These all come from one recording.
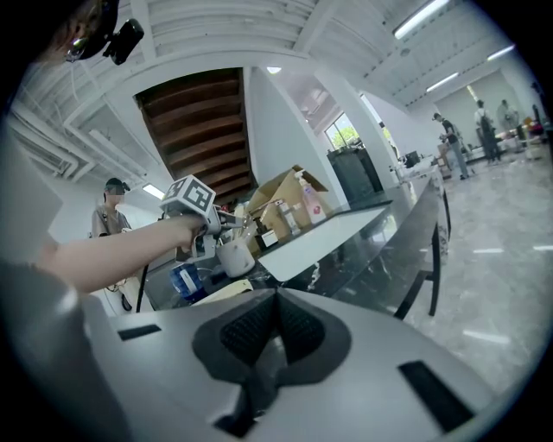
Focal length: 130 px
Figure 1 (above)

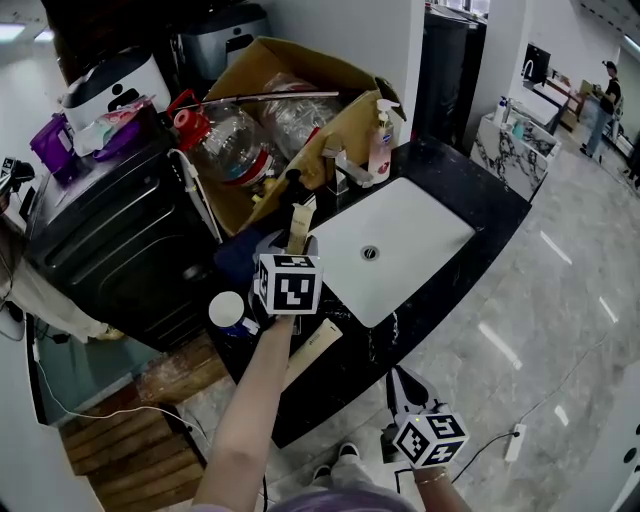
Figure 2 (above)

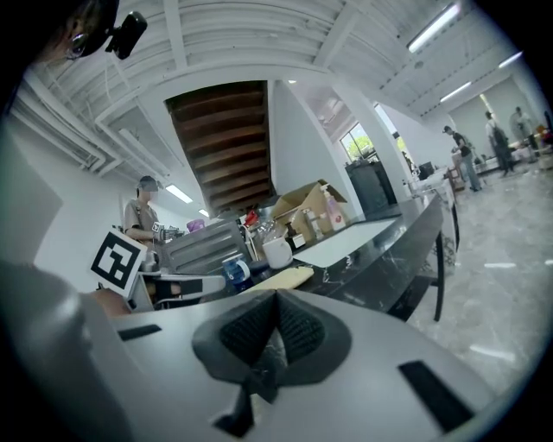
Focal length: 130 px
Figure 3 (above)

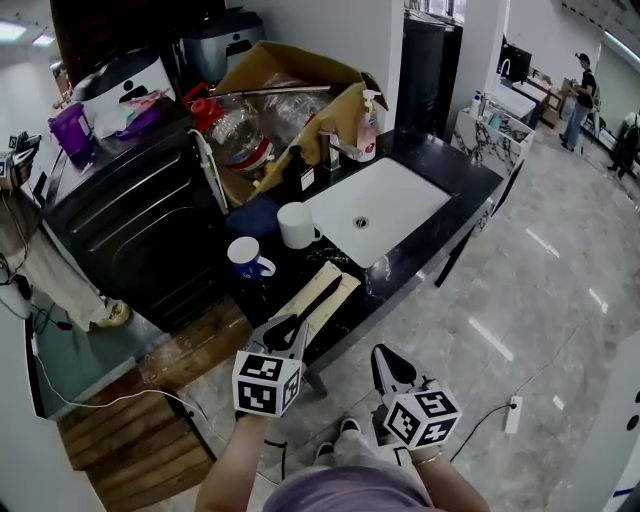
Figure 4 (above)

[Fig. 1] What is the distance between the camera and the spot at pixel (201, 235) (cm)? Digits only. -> 23.3
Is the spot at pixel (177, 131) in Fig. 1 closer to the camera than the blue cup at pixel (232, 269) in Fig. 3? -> no
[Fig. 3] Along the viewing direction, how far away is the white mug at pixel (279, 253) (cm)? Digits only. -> 41.3
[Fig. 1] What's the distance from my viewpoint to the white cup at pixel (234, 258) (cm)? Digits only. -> 31.1
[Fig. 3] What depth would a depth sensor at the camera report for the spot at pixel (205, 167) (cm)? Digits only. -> 171.2
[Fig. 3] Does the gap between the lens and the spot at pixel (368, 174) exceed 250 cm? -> no
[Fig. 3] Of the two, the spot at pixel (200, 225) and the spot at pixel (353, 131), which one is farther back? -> spot at pixel (353, 131)
